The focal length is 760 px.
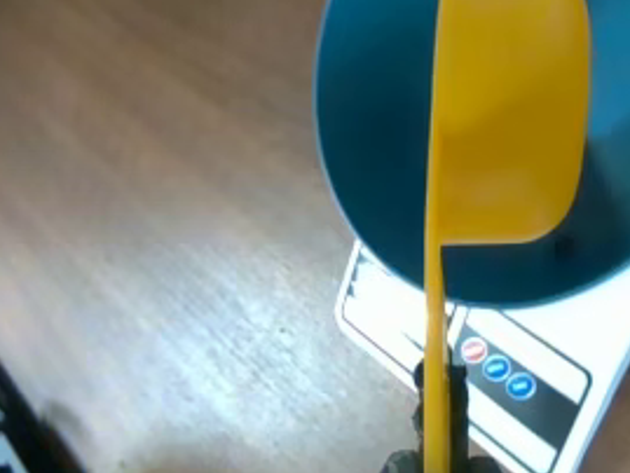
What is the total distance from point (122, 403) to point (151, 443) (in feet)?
0.143

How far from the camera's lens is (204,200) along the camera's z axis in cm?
52.6

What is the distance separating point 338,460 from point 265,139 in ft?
0.648

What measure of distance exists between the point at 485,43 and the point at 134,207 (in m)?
0.480

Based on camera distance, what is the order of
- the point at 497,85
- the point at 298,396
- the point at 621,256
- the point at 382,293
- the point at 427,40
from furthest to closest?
the point at 298,396 → the point at 382,293 → the point at 427,40 → the point at 621,256 → the point at 497,85

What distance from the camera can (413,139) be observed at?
12.48 inches

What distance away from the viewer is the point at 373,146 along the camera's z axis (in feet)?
1.006

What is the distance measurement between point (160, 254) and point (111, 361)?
3.82 inches

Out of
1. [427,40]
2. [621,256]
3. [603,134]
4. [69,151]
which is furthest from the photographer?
[69,151]

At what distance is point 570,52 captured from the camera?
133 millimetres

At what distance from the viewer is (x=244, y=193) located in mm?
497

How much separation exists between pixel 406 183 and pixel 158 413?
1.034 feet

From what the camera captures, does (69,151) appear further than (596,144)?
Yes

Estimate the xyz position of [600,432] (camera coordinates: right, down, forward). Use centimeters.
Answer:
(12.2, 8.4, 31.0)

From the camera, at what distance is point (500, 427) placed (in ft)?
1.078

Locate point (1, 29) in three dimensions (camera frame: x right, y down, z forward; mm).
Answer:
(-292, -198, 780)

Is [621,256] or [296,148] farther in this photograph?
[296,148]

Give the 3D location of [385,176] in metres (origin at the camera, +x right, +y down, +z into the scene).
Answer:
(0.029, -0.024, 0.303)

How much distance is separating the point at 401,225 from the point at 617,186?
0.083m

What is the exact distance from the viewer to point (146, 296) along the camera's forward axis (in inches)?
22.43

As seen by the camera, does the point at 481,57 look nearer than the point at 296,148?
Yes

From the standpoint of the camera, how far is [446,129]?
5.29 inches

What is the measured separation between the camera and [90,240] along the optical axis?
2.075 feet
